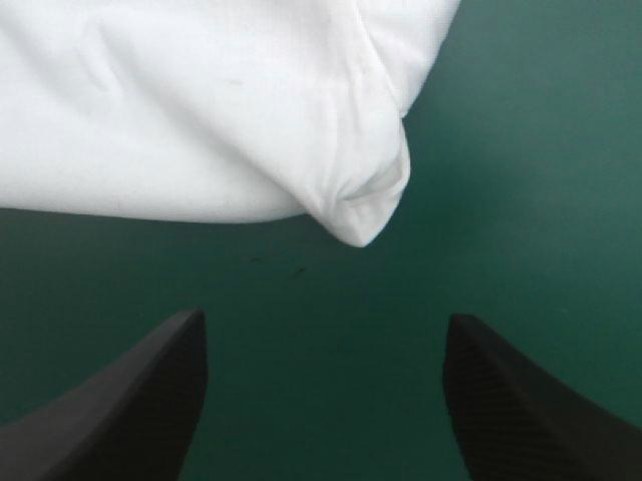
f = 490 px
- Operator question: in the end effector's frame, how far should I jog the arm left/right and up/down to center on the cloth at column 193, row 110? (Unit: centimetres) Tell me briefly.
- Shift 4.8 centimetres left and 4.6 centimetres up.
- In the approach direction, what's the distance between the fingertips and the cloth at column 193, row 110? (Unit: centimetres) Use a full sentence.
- The approach-axis offset between the TCP and the cloth at column 193, row 110 is 8.1 centimetres.
